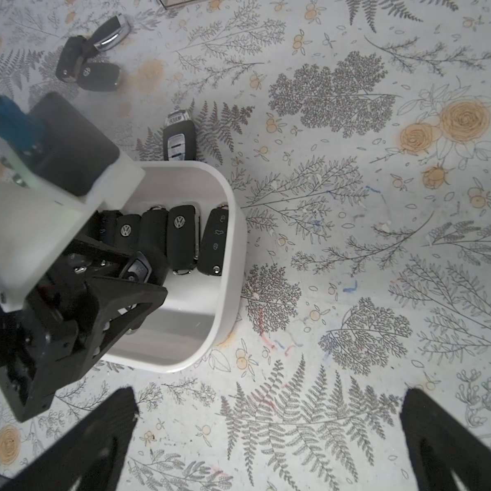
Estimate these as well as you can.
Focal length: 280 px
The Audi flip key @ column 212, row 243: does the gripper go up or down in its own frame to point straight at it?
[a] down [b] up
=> a
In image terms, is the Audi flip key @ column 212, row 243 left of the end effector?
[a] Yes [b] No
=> a
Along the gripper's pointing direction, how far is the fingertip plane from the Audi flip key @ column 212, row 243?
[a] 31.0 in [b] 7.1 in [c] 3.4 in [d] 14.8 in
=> b
